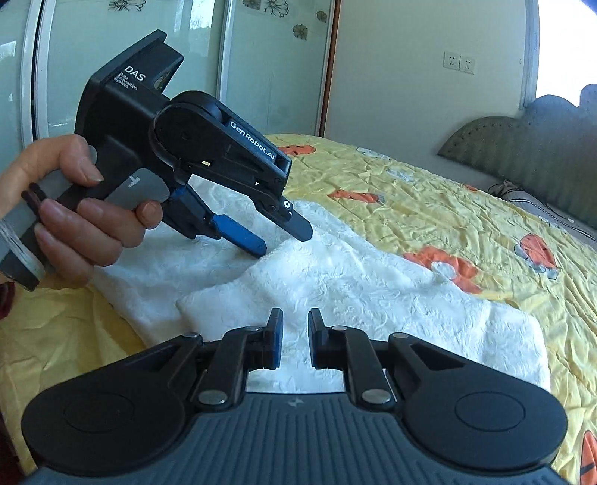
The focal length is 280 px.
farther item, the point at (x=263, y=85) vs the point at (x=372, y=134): the point at (x=372, y=134)
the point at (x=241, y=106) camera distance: 1.074 meters
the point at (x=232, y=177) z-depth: 0.160 meters
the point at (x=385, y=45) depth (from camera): 1.178 meters
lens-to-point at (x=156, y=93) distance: 0.129 meters
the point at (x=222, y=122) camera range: 0.137 meters
